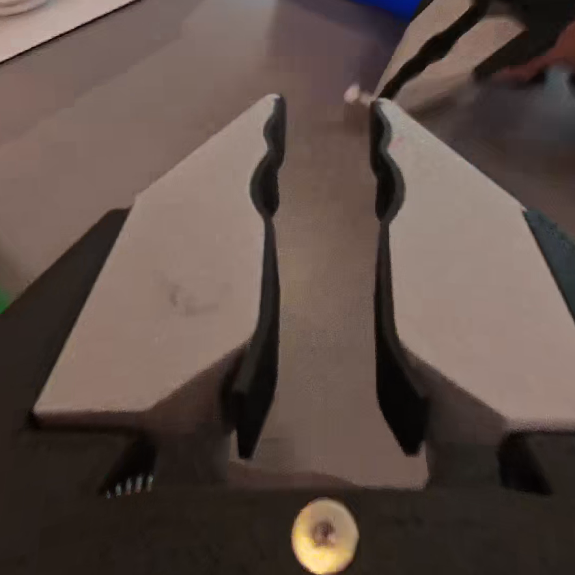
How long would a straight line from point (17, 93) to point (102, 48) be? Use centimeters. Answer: 7.9 cm
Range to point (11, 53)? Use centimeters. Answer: 43.3 cm
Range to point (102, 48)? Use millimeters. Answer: 446 mm
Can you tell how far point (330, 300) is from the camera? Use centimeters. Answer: 34.2 cm
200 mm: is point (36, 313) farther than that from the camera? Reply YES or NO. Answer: NO
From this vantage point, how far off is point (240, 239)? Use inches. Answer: 3.6 in
